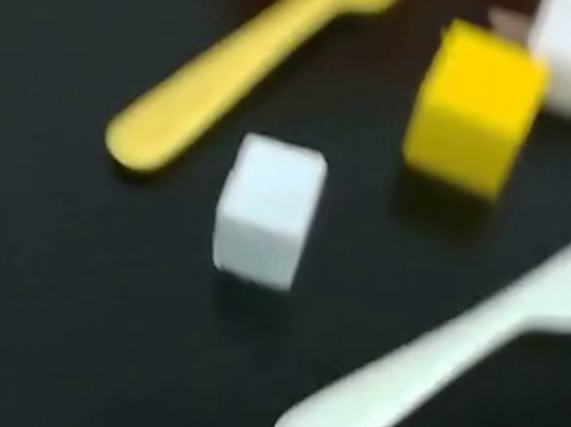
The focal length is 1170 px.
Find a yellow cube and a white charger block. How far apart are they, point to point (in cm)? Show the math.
Yellow cube: at (482, 92), depth ≈ 38.5 cm
White charger block: at (266, 213), depth ≈ 36.0 cm
Difference across the image ≈ 8.2 cm
Depth difference = 38.5 - 36.0 = 2.5 cm
Distance = √(difference across the image² + depth difference²) = √(8.2² + 2.5²) = 8.6 cm
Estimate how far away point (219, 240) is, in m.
0.375
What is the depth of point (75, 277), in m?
0.383
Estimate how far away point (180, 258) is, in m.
0.388
